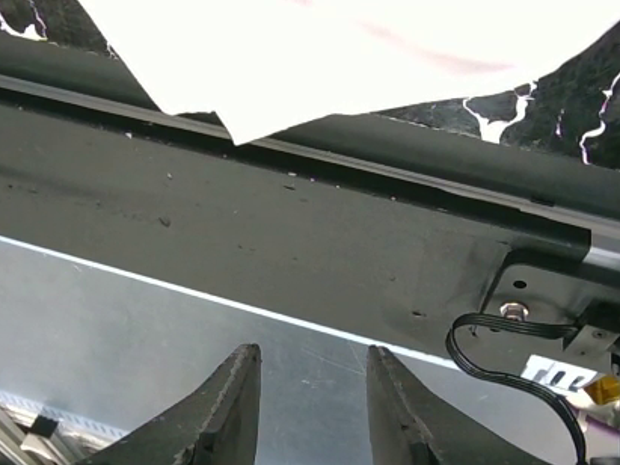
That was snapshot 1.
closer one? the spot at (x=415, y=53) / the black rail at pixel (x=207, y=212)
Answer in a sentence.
When the spot at (x=415, y=53) and the black rail at pixel (x=207, y=212) are compared by distance to the camera, the closer is the spot at (x=415, y=53).
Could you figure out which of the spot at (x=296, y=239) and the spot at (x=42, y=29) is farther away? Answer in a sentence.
Checking the spot at (x=296, y=239) against the spot at (x=42, y=29), the farther from the camera turns out to be the spot at (x=296, y=239).
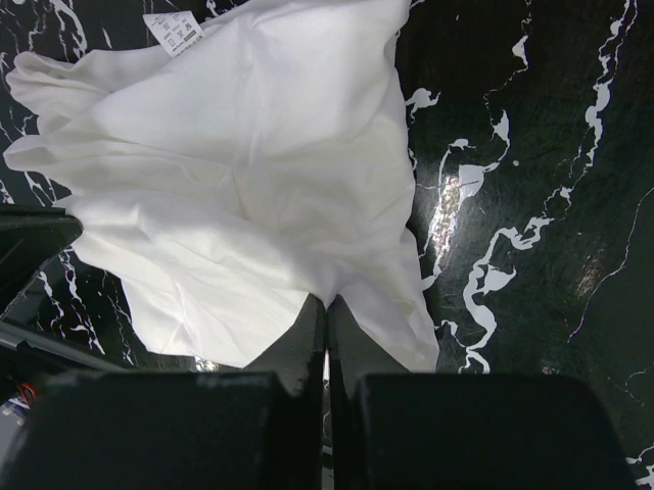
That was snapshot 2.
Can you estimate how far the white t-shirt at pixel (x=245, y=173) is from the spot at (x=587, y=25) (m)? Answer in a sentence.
The actual distance between the spot at (x=587, y=25) and the white t-shirt at pixel (x=245, y=173) is close to 0.173 m.
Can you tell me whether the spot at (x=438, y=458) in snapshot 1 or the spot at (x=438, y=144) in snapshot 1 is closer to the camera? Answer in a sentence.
Depth-wise, of the spot at (x=438, y=458) in snapshot 1 and the spot at (x=438, y=144) in snapshot 1, the nearer is the spot at (x=438, y=458) in snapshot 1.
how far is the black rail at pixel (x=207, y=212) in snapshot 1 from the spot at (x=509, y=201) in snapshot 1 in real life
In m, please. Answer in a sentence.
As the crow flies, the spot at (x=509, y=201) in snapshot 1 to the black rail at pixel (x=207, y=212) in snapshot 1 is 0.156 m.
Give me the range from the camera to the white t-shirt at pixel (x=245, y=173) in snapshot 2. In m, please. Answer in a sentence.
Judging by eye, the white t-shirt at pixel (x=245, y=173) in snapshot 2 is 0.224 m from the camera.
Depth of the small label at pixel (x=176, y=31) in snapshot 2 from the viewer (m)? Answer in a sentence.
The small label at pixel (x=176, y=31) in snapshot 2 lies at roughly 0.212 m from the camera.
